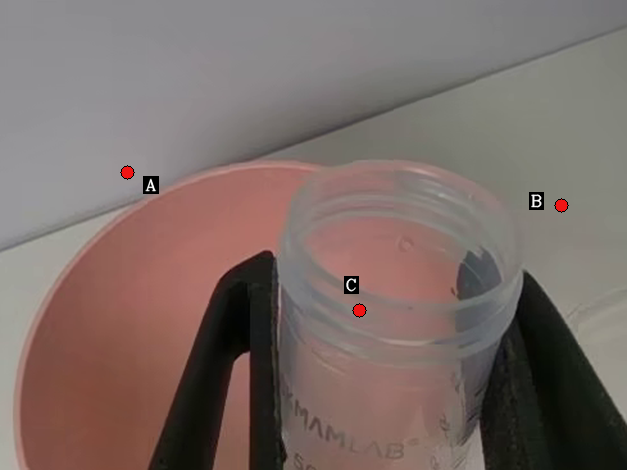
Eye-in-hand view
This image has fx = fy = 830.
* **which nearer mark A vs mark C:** mark C
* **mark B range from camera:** 35.3 cm
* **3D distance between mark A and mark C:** 29.5 cm
